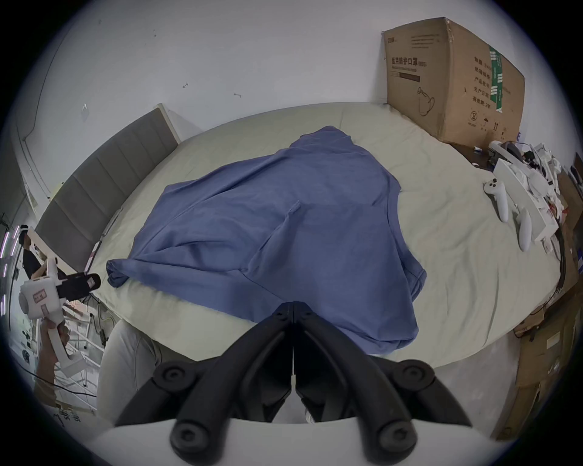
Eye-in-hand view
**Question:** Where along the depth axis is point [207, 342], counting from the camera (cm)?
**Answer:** 18 cm.

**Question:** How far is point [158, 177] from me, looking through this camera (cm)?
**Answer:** 56 cm.

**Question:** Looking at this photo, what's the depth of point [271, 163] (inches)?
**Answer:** 14 in.

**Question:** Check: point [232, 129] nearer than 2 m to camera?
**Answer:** Yes.

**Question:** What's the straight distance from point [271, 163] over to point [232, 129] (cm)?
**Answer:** 52 cm.

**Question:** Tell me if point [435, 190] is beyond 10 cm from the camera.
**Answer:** Yes.

